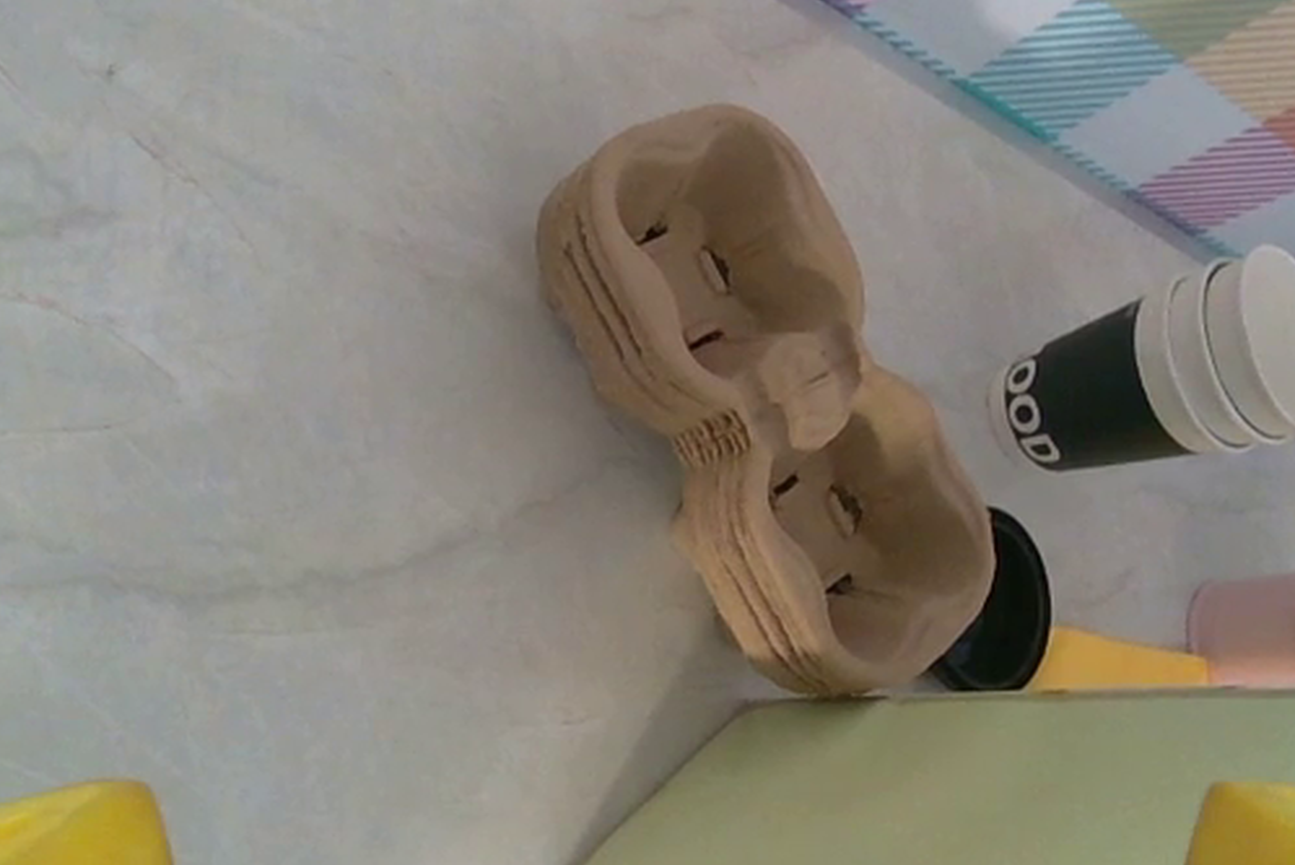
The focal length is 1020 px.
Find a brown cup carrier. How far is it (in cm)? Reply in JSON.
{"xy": [699, 268], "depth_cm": 39.9}
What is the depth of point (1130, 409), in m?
0.474
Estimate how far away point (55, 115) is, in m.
0.316
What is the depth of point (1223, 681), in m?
0.588
